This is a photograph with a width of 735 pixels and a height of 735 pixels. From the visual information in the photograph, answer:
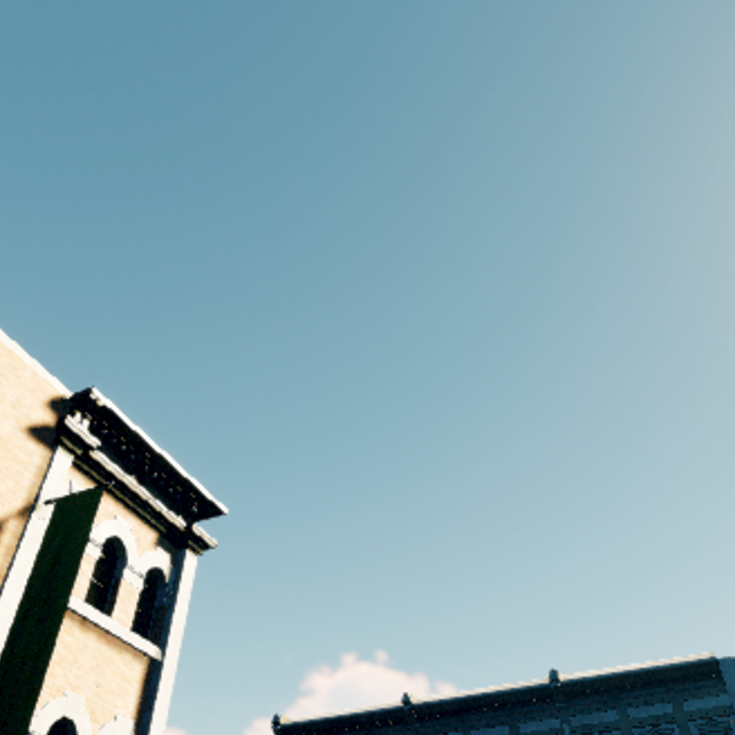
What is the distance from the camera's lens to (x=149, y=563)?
36.2 ft

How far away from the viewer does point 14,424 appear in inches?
367

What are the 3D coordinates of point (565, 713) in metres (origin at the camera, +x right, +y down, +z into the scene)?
(6.20, 10.82, 22.25)

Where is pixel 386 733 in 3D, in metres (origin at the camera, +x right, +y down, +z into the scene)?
(0.66, 12.42, 24.23)

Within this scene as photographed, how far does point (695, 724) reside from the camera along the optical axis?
67.6 feet

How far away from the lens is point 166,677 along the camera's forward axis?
10.5m

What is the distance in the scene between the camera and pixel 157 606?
11.1 metres

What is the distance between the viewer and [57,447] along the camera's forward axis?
32.2ft

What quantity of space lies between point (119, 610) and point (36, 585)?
2.12m

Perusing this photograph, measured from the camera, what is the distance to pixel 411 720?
23966mm

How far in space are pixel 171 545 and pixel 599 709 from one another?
16.4 meters

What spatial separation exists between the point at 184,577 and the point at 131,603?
3.87ft

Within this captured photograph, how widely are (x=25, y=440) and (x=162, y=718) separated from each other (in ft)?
14.3

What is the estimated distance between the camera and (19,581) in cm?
860

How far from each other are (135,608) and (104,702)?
4.49 ft

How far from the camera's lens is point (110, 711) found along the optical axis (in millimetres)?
9536

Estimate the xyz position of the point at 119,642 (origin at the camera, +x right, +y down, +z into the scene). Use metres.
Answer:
(-3.44, 3.83, 10.04)
